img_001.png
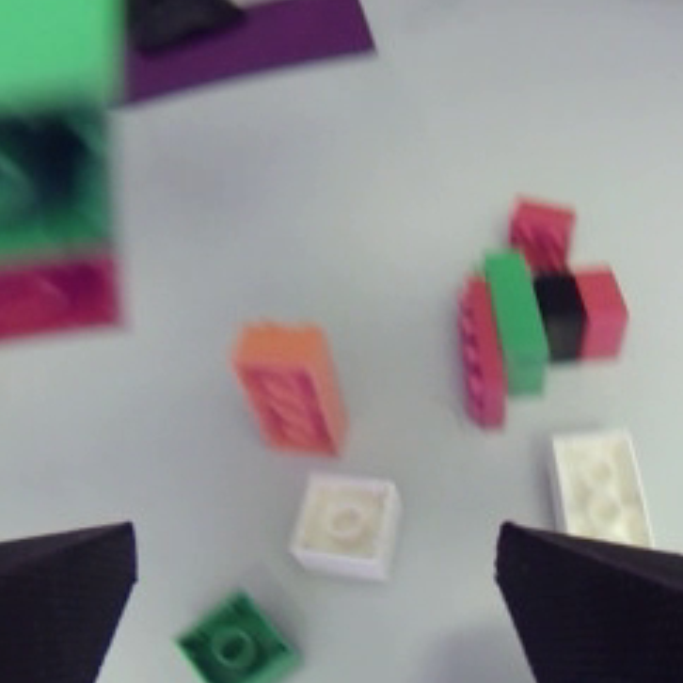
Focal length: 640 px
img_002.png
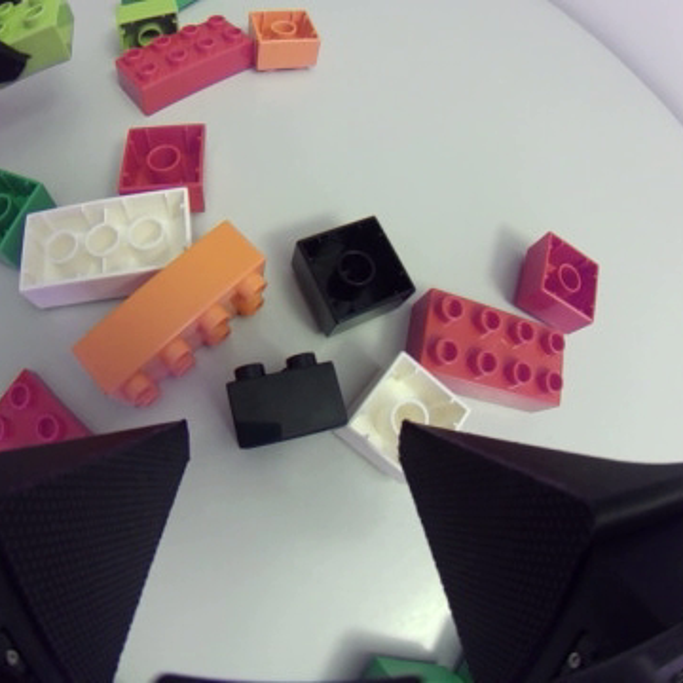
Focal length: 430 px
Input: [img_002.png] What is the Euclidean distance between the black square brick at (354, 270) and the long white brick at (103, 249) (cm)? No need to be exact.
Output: 9 centimeters
